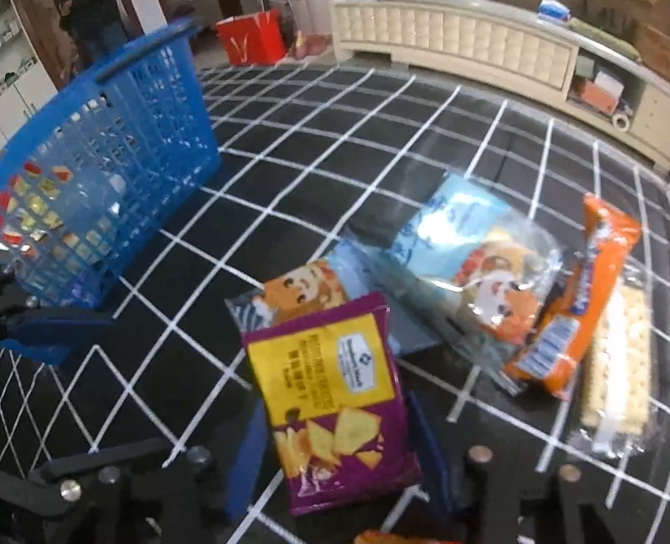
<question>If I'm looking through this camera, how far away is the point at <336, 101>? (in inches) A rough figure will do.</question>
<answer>11 inches.</answer>
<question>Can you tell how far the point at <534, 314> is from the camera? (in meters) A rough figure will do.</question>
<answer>0.10 meters.</answer>
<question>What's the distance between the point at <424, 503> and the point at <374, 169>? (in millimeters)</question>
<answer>200 millimeters.</answer>
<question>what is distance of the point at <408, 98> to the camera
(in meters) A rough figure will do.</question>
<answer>0.27 meters.</answer>
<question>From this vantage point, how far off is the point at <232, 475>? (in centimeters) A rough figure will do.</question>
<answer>6 centimeters.</answer>
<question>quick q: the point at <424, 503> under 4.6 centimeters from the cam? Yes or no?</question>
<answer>No.</answer>
